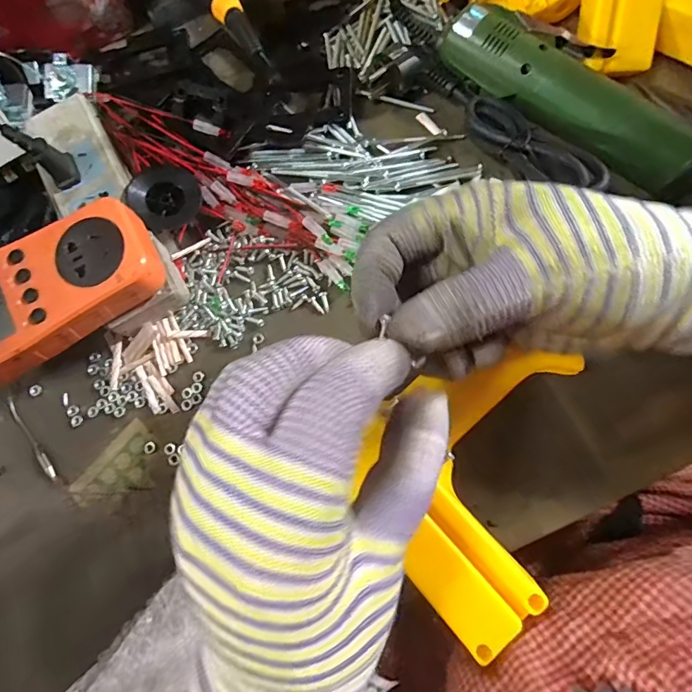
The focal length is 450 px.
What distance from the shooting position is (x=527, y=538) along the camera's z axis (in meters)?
0.281

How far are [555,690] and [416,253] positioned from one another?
19.8 centimetres

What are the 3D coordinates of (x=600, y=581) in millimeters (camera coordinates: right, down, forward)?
(124, 114, 253)

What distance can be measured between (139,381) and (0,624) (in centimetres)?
16.0

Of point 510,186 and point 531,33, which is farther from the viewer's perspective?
point 531,33

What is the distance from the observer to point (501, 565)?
225 millimetres

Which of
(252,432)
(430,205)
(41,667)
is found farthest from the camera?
(41,667)

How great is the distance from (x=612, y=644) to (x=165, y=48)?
46.7cm

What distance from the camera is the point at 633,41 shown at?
300 millimetres

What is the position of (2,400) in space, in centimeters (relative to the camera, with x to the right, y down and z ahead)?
(-23.5, 3.7, 28.8)

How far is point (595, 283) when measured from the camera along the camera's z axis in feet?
0.543

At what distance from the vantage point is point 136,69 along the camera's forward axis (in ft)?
1.077

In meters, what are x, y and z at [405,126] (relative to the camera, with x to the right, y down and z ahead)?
(0.043, -0.167, 0.329)

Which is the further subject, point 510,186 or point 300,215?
point 300,215

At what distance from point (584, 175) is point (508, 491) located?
185 mm

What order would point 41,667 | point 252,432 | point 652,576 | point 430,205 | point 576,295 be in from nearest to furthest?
1. point 252,432
2. point 576,295
3. point 430,205
4. point 652,576
5. point 41,667

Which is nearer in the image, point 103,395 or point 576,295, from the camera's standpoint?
point 576,295

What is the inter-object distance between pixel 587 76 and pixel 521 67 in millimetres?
40

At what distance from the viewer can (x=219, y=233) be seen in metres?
0.310

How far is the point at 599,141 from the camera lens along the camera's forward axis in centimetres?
29.6

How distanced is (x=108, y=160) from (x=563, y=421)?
34.2cm

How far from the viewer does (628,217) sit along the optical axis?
0.561ft

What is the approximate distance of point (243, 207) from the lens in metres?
0.300
